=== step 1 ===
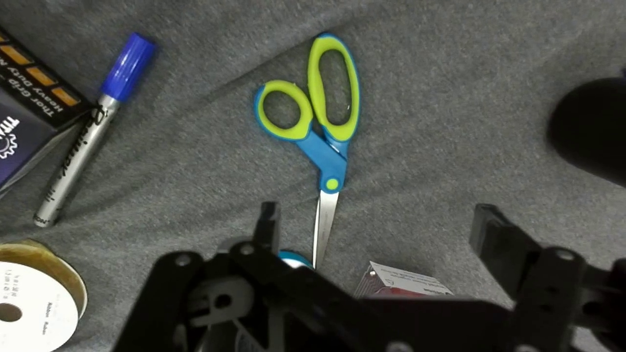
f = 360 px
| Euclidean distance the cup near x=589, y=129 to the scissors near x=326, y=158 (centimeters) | 21.2 |
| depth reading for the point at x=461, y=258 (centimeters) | 37.5 |
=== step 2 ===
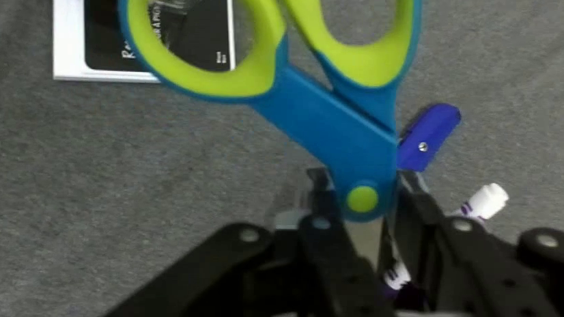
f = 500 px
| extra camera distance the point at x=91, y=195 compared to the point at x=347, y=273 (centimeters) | 22.7 |
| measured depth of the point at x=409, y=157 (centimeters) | 41.5 |
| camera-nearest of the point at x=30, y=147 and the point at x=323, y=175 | point at x=323, y=175 |
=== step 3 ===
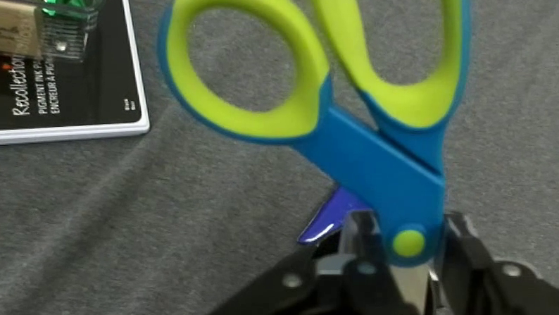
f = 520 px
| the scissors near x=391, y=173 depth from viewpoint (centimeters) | 14.4 |
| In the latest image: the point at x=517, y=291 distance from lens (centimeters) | 11.3 |
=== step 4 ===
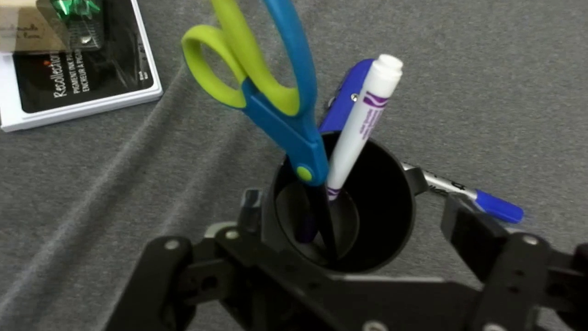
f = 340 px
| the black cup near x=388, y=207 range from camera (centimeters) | 22.4 |
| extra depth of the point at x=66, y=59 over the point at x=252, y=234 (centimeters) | 16.1 |
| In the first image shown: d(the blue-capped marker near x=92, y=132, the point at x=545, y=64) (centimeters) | 36.0 |
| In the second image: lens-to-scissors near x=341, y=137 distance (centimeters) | 14.7 |
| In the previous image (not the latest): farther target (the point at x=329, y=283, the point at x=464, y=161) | point at x=464, y=161 |
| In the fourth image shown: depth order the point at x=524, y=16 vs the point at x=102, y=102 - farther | point at x=524, y=16 |
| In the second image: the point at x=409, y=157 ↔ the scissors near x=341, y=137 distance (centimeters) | 28.2 |
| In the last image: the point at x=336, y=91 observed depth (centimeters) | 32.8 |
